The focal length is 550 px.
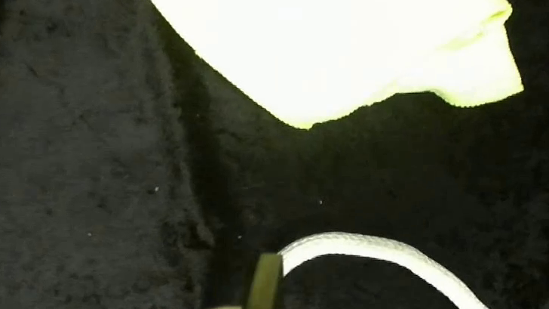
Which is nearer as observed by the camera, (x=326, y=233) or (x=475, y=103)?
(x=475, y=103)

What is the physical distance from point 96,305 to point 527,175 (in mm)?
296

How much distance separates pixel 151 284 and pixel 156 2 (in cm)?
17.6

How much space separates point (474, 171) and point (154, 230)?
0.688 feet

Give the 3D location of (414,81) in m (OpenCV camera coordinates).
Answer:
(0.082, -0.042, 0.321)

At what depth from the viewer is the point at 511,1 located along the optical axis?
330 millimetres

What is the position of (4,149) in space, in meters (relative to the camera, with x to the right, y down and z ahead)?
(-0.162, -0.002, 0.355)

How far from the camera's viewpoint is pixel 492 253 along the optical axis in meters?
0.356

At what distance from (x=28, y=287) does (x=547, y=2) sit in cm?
37.2

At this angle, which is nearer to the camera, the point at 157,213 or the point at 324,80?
the point at 324,80

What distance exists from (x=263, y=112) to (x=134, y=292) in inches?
5.74

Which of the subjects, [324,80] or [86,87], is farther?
[86,87]

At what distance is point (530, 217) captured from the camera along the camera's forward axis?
351mm

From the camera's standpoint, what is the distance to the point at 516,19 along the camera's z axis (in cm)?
33.2

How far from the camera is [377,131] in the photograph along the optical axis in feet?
1.135

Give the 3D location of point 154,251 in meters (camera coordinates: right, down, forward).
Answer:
(-0.077, 0.063, 0.363)

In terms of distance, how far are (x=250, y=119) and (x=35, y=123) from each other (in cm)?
12.9

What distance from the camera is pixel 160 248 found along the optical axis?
36.3cm

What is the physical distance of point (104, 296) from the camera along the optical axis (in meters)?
0.369

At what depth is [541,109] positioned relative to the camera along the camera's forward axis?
340 millimetres

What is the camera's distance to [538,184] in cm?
34.7
